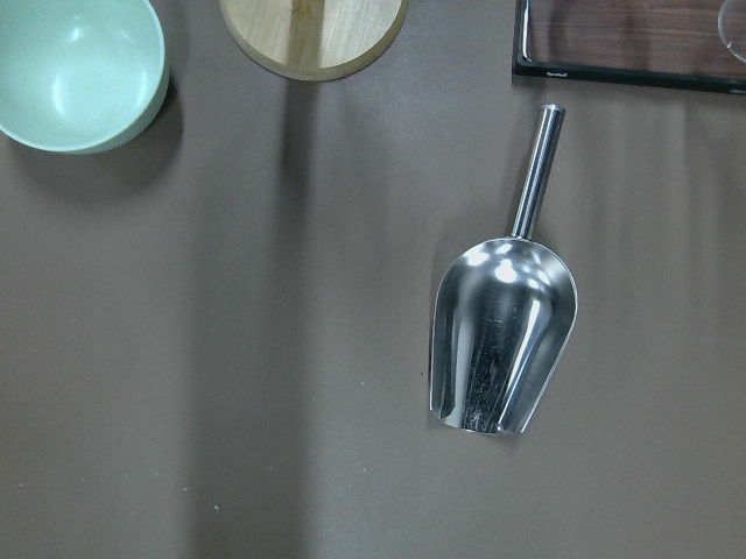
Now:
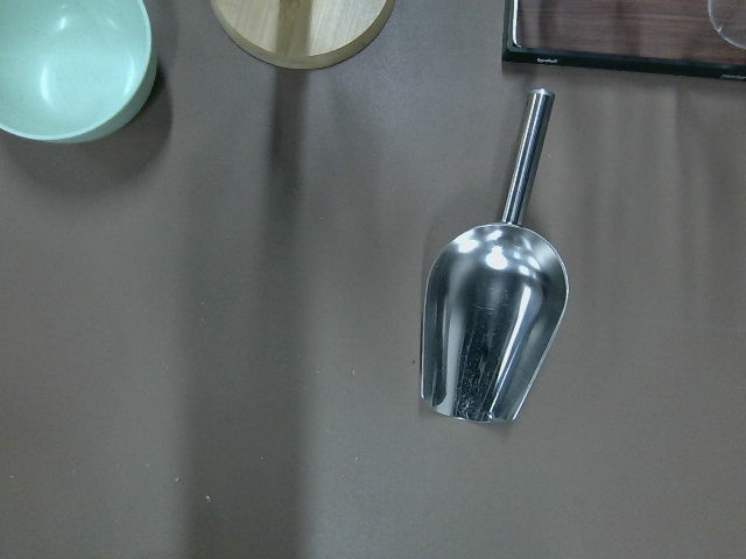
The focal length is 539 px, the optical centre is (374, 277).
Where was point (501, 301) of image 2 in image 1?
[510, 313]
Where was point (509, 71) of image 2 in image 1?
[519, 85]
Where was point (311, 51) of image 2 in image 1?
[322, 63]
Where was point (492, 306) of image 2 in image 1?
[501, 319]
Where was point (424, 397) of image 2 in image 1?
[433, 409]
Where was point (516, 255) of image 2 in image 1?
[526, 269]
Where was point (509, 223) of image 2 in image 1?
[519, 237]
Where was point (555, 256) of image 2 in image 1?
[564, 271]
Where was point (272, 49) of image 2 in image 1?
[283, 61]
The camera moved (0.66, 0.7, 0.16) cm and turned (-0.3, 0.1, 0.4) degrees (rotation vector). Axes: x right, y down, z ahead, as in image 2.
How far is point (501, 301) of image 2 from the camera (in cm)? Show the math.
In image 1: (510, 313)
Lens distortion: small
Corrected for the turn = (510, 313) rotated by (0.3, -0.1, -0.4) degrees = (509, 309)
Disparity in x = 509 - 501 = 8 px, too small to triangulate
Depth by eye ~ 37.9 cm
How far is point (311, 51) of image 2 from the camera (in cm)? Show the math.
In image 1: (322, 63)
Lens distortion: small
Corrected for the turn = (322, 63) rotated by (0.3, -0.1, -0.4) degrees = (319, 60)
Disparity in y = 60 - 51 = 9 px, too small to triangulate
Depth by eye ~ 41.3 cm
